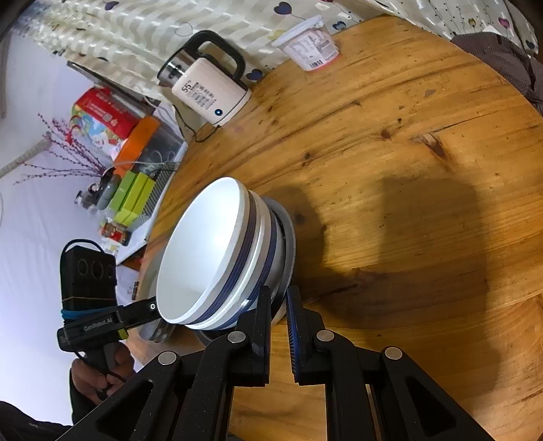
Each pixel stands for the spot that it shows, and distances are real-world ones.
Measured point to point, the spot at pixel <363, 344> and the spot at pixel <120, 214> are 866 millimetres apart.
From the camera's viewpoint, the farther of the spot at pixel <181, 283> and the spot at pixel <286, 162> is the spot at pixel <286, 162>.
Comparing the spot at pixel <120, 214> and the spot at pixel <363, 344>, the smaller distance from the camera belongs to the spot at pixel <363, 344>.
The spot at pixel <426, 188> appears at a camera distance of 129 millimetres.
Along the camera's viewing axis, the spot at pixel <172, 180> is 646 millimetres out.
